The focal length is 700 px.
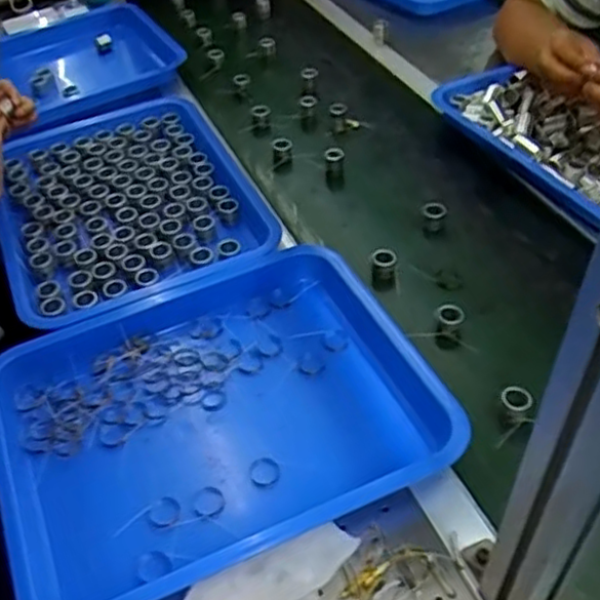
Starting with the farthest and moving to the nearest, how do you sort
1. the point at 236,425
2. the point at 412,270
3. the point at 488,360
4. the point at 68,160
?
1. the point at 68,160
2. the point at 412,270
3. the point at 488,360
4. the point at 236,425

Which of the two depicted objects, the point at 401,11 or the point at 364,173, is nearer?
the point at 364,173

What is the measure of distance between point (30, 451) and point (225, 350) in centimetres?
20.2

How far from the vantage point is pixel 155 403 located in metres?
0.650

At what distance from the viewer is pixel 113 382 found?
2.168 ft

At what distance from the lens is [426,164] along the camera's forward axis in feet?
2.999

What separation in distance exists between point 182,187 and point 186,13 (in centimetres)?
49.3

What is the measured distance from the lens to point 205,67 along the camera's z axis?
110.1 cm

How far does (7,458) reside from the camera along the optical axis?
608 mm

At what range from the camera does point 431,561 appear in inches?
21.43

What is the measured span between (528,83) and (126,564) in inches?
30.05

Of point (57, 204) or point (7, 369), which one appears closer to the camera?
point (7, 369)

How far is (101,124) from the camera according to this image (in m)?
0.926

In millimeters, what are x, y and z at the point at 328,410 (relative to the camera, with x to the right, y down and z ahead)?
(25, 99, 633)

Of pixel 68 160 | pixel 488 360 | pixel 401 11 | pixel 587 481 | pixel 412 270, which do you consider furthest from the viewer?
pixel 401 11

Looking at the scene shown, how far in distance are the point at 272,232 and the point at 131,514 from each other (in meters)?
0.323

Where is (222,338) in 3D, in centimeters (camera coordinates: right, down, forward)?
(-7.8, 3.9, 69.9)

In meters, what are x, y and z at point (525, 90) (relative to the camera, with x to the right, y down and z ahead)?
(0.292, -0.272, 0.934)

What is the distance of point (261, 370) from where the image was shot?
2.203ft

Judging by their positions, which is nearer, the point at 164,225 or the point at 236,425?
the point at 236,425

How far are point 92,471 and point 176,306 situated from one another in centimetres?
18.4

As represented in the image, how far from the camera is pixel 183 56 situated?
103.8 centimetres

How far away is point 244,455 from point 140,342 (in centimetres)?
16.6
